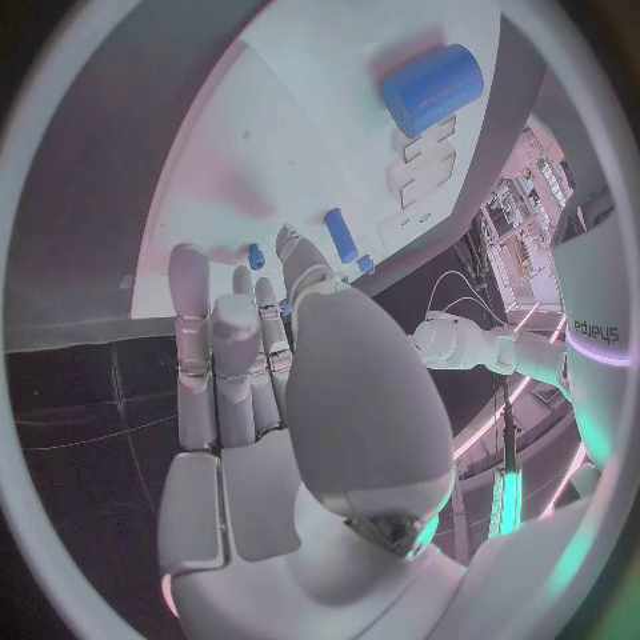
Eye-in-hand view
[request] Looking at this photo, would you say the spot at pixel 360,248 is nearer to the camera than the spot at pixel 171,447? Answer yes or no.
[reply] Yes.
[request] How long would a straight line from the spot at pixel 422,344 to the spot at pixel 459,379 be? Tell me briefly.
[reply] ~32.3 inches
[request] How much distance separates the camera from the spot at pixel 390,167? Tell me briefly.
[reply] The spot at pixel 390,167 sits about 5.5 inches away.
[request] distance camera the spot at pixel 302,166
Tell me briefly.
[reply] I'd estimate 4.3 inches.
